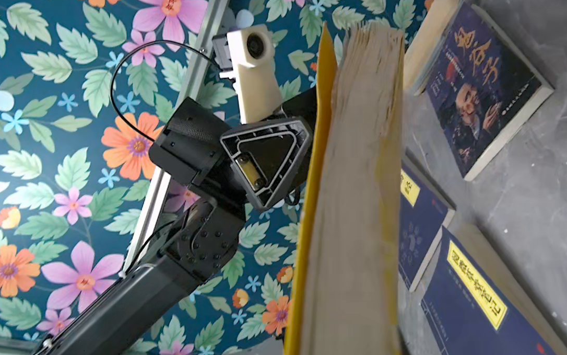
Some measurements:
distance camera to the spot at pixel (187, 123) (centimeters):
37.0
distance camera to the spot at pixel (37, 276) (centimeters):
76.8
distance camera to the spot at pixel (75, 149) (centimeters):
72.2
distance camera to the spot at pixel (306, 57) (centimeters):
72.3
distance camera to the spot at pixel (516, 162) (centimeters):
35.8
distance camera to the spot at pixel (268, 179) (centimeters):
28.7
